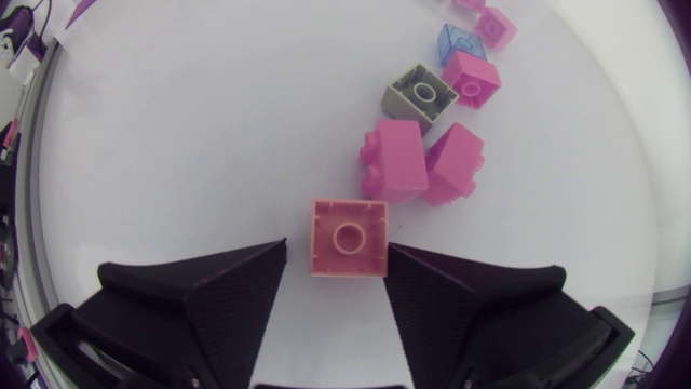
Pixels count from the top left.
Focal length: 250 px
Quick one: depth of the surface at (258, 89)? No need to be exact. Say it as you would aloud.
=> Fourteen centimetres.
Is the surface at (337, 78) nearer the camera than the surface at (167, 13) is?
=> Yes.
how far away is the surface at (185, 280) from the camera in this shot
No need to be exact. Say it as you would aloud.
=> Five centimetres.
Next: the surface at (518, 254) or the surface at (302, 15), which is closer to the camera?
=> The surface at (518, 254).
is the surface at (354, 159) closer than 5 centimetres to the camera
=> No.
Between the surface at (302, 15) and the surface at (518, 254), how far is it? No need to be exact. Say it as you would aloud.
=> Twenty-three centimetres.
